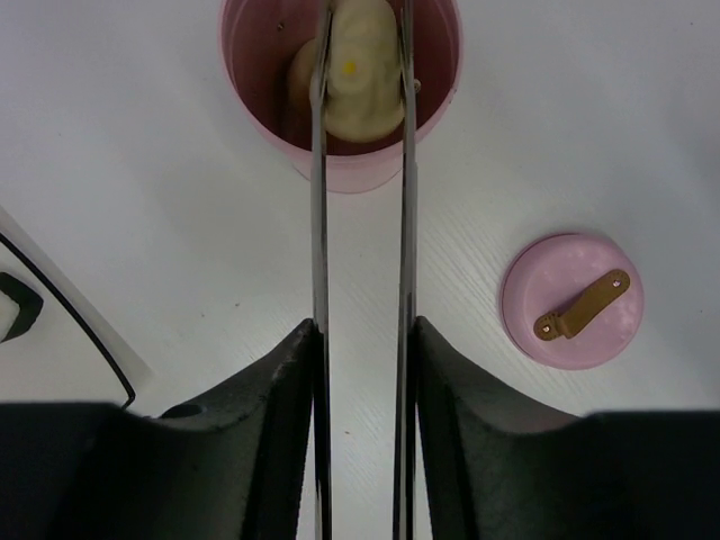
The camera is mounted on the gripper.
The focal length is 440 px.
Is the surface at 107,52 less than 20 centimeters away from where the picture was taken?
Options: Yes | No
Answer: No
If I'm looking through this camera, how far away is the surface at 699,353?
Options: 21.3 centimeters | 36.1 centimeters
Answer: 36.1 centimeters
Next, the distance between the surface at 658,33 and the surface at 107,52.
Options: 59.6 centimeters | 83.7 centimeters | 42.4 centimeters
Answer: 42.4 centimeters
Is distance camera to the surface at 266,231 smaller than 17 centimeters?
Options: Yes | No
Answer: No
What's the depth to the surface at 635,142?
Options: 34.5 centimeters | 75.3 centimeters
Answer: 34.5 centimeters
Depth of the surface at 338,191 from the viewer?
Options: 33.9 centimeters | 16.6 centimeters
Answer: 33.9 centimeters
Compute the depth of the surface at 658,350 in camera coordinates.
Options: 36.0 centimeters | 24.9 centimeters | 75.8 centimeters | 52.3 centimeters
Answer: 36.0 centimeters
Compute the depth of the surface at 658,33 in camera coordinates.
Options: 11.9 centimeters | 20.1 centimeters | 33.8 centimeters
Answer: 33.8 centimeters
